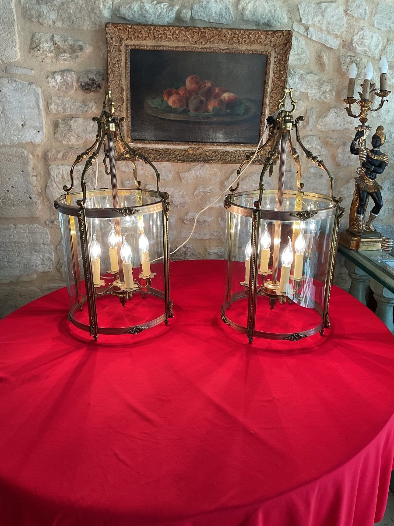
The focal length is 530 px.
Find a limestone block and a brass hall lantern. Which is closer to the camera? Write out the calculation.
Limestone block: pixel (58, 47), depth ≈ 196.5 cm
Brass hall lantern: pixel (280, 246), depth ≈ 162.9 cm
Depths: 162.9 < 196.5
Closer: brass hall lantern
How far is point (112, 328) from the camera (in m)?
1.533
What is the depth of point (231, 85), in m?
2.005
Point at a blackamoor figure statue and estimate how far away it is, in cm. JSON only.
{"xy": [367, 179], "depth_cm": 207.1}
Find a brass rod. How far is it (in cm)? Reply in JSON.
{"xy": [279, 205], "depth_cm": 160.9}
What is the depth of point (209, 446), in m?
1.186
